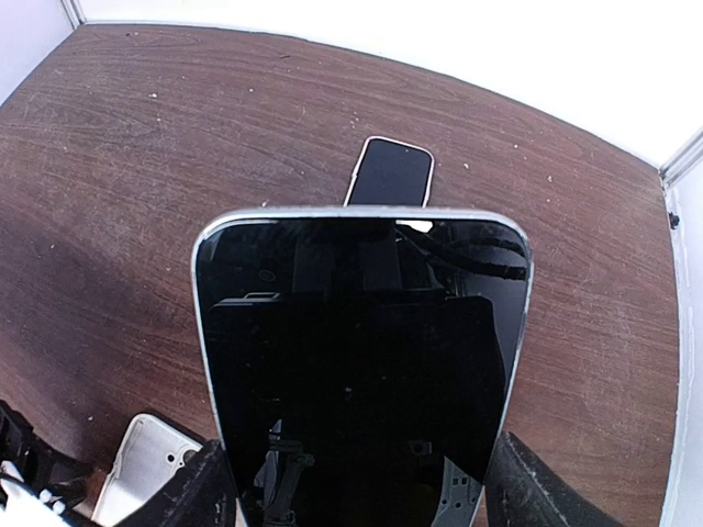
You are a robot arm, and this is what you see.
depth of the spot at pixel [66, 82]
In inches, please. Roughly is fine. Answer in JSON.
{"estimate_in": 17}
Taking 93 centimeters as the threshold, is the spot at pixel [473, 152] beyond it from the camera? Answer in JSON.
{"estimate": false}
